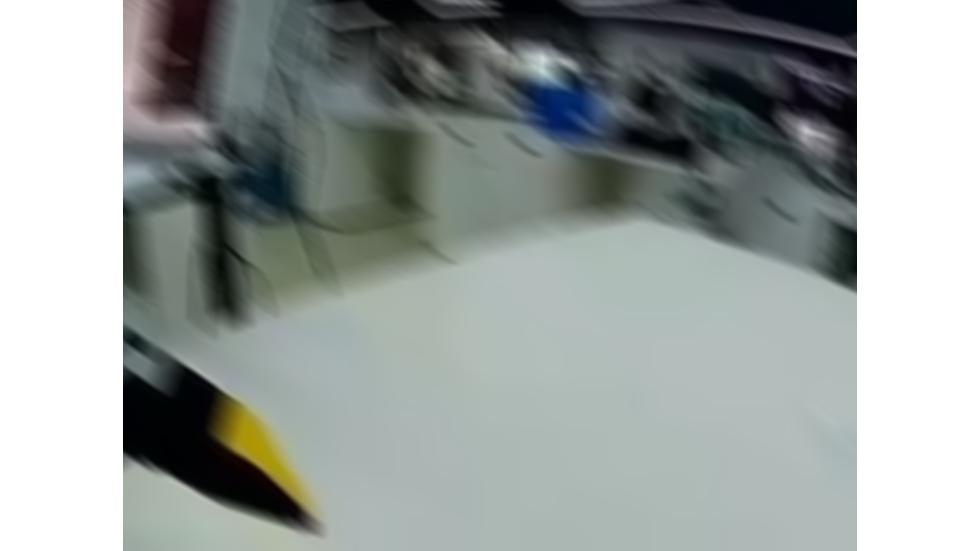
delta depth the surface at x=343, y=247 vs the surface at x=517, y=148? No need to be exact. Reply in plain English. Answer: The additional distance from the camera to the surface at x=343, y=247, beyond the surface at x=517, y=148, is 0.6 m.
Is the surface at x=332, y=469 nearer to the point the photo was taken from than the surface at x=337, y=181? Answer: Yes
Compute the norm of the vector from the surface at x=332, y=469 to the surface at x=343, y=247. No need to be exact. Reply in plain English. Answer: The distance of the surface at x=332, y=469 from the surface at x=343, y=247 is about 3.0 m.
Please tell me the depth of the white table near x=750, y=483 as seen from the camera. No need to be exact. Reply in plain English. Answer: The camera sees the white table near x=750, y=483 at a depth of 0.3 m.
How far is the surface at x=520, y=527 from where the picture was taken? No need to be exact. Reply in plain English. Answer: The z-distance from the camera to the surface at x=520, y=527 is 0.3 m.
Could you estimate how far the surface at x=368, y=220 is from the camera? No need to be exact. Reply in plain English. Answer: The distance from the camera to the surface at x=368, y=220 comes out to 3.8 m.
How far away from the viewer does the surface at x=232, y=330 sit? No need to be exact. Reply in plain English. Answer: The camera sees the surface at x=232, y=330 at a depth of 0.5 m.
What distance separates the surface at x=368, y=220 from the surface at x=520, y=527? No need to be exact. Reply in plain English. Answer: The real-world distance between the surface at x=368, y=220 and the surface at x=520, y=527 is approximately 3.7 m.
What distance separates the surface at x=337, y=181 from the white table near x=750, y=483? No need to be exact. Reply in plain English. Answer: Measured point to point, the surface at x=337, y=181 and the white table near x=750, y=483 are 3.5 m apart.
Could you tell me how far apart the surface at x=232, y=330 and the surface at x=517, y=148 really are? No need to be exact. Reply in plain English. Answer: The vector from the surface at x=232, y=330 to the surface at x=517, y=148 has a length of 2.3 m.
